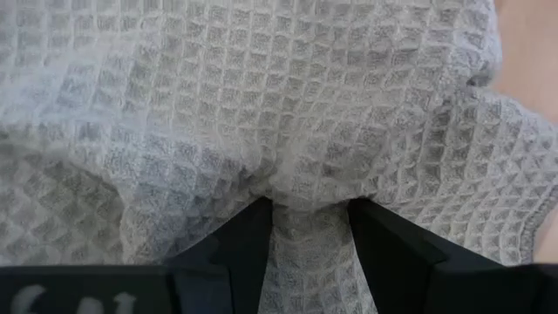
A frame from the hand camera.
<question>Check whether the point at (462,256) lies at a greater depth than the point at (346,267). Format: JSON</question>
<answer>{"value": false}</answer>
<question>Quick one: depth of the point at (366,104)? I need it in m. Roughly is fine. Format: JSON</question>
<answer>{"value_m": 0.10}</answer>
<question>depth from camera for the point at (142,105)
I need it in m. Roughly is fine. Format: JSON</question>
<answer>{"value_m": 0.10}</answer>
